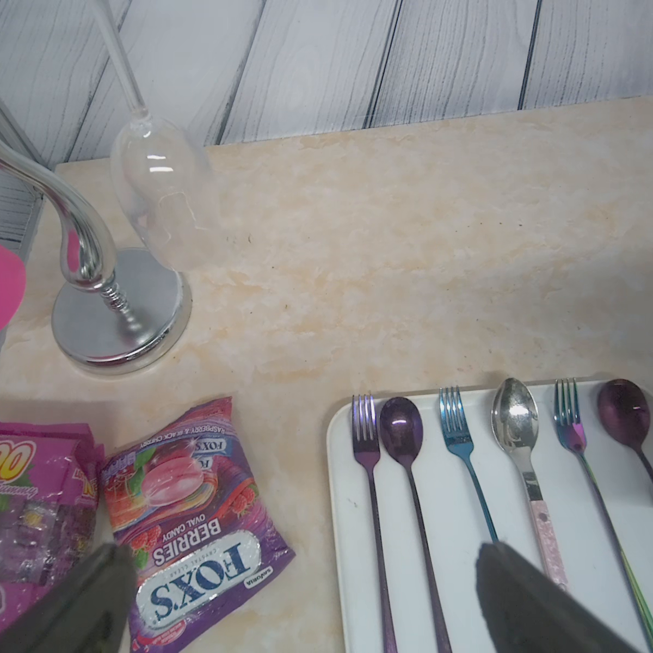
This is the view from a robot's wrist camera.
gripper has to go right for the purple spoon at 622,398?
yes
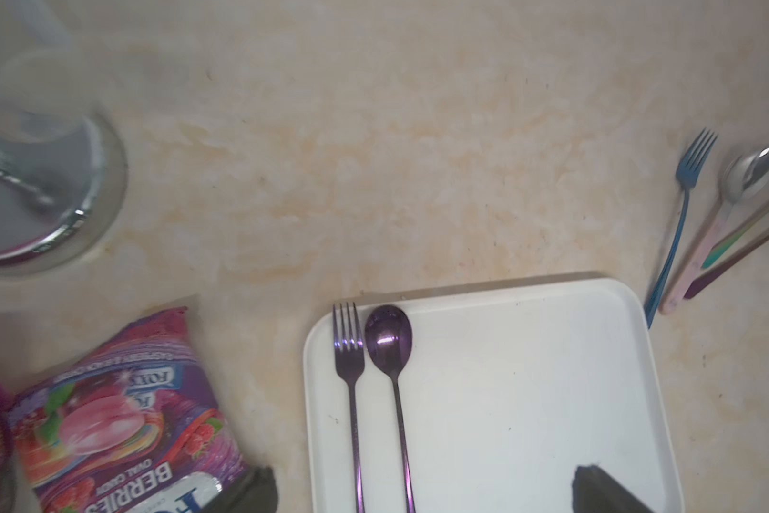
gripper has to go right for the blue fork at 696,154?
yes
